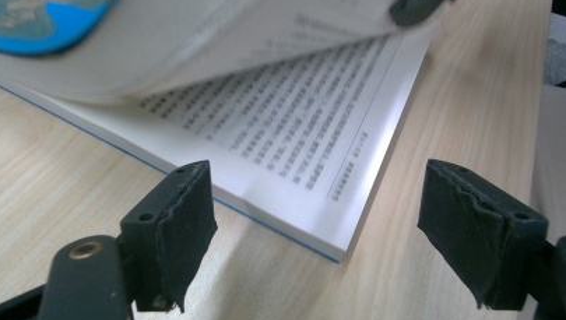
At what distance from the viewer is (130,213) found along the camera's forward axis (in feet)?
0.225

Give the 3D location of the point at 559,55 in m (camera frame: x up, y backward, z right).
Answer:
(0.383, -1.084, 1.013)

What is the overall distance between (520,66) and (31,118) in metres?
0.309

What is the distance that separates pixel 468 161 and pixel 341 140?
0.072m

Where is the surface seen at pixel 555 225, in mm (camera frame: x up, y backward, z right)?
(-53, -237, 218)

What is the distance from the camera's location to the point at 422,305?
12.9cm

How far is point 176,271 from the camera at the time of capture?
2.82 inches

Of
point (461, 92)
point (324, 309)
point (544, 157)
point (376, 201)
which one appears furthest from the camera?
point (544, 157)

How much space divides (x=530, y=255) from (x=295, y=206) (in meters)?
0.096

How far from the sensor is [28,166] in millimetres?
150

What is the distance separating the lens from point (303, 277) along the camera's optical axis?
133 mm

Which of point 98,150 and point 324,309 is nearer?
point 324,309

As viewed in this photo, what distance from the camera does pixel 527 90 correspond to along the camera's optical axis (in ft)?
0.653

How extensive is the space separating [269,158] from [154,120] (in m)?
0.067

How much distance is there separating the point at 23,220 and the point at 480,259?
0.580ft

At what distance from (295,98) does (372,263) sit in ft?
0.330

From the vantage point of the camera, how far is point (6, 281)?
0.125 metres

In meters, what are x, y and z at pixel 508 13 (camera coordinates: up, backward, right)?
(0.119, -0.240, 0.182)

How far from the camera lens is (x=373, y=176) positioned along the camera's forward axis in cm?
15.9

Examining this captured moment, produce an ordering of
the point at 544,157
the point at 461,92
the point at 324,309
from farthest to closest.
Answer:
the point at 544,157, the point at 461,92, the point at 324,309

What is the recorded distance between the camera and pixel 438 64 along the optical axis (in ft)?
0.670

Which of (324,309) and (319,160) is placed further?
(319,160)
